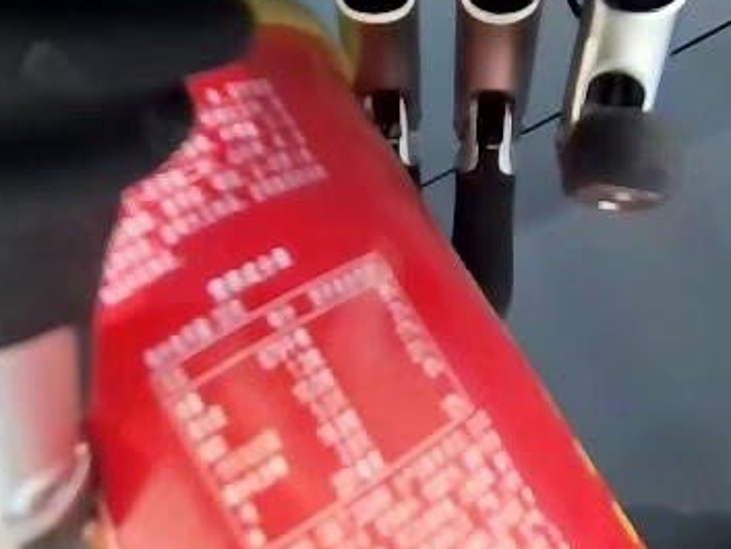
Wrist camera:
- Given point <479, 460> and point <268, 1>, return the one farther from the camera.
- Point <268, 1>.
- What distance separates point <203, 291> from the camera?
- 0.089 metres.
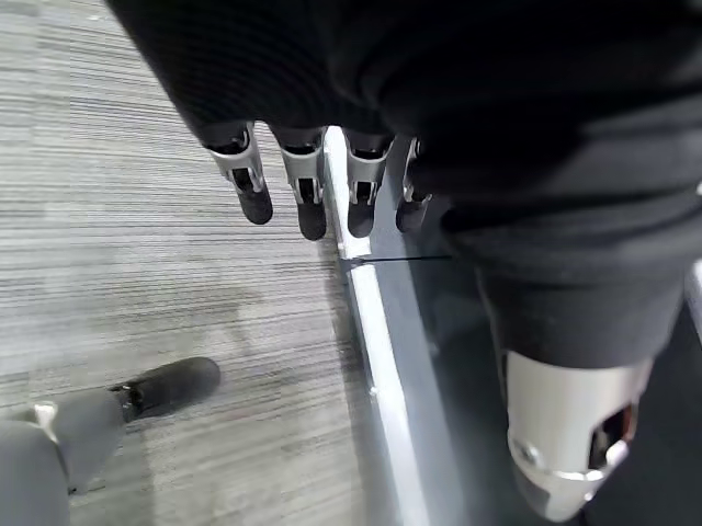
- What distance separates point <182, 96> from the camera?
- 0.074 metres.
